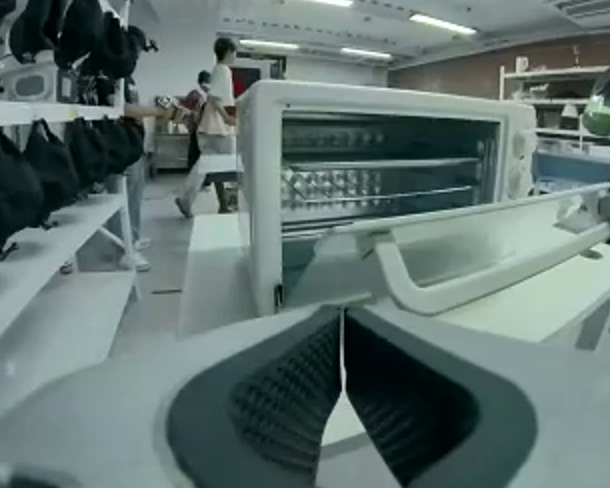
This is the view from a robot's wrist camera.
Q: The point at (165, 81) is how far from the camera?
A: Roughly 385 centimetres.
Q: Work out how far the point at (445, 55) is from the camera's viewpoint.
A: About 413 centimetres.
Q: Please identify which of the point at (315, 101) and the point at (135, 311) is nearest the camera.
A: The point at (315, 101), I think.
Q: For this image, determine the depth of the point at (509, 151).
A: That's 36 centimetres.
Q: Let me know the depth of the point at (597, 29).
A: The camera is 229 centimetres from the point at (597, 29).
Q: What's the z-distance of the point at (499, 43) from the camera?
A: Estimated at 360 centimetres.
